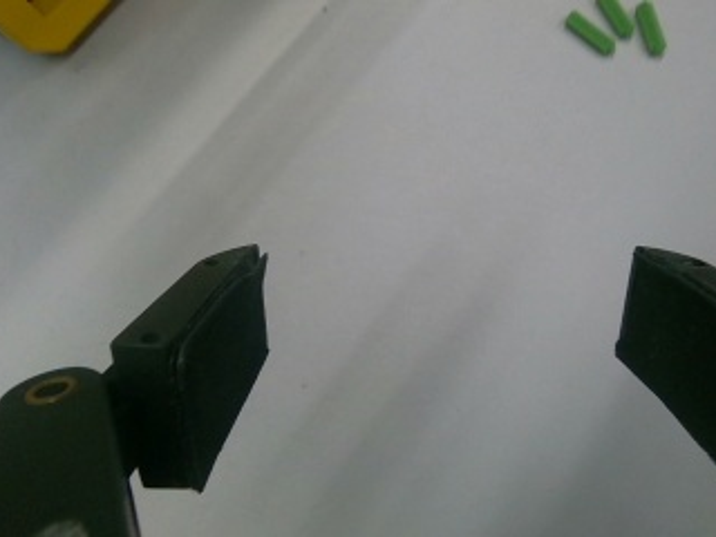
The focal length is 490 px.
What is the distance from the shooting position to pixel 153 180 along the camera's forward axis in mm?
224

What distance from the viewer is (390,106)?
0.21m

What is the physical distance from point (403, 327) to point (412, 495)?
59 mm

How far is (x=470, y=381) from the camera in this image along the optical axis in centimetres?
17.6

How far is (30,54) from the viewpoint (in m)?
0.26

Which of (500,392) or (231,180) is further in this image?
(231,180)

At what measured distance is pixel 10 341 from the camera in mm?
212

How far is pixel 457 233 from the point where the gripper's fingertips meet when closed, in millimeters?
86

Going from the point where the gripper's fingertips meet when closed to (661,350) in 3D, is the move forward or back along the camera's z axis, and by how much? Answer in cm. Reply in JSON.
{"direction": "back", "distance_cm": 2.5}

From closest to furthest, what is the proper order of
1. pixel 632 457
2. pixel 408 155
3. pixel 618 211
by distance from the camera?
pixel 632 457 → pixel 618 211 → pixel 408 155

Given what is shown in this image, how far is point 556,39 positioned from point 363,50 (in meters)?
0.09

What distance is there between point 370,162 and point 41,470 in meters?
0.17

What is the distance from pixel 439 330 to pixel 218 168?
12.1 centimetres

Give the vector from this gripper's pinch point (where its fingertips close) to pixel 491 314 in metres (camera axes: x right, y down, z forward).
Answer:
(0.032, 0.011, 0.070)

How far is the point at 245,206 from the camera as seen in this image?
212mm

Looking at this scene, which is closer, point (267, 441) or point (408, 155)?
point (267, 441)

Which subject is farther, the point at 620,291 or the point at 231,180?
the point at 231,180

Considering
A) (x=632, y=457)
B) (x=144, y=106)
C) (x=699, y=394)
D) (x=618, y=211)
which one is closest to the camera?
(x=699, y=394)

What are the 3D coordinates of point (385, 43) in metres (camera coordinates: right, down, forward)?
(0.013, -0.105, 0.225)

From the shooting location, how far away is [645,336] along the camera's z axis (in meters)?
0.09

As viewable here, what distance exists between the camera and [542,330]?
177mm

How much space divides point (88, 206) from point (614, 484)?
24.1cm

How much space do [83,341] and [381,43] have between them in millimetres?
184

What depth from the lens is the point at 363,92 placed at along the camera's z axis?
220 mm

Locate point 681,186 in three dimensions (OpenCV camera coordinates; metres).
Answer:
(0.128, -0.032, 0.182)

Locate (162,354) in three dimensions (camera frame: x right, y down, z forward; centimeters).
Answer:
(-2.7, 1.2, 6.8)

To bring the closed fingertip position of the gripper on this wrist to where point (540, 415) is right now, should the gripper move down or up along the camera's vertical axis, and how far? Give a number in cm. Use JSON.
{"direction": "down", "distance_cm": 4.6}
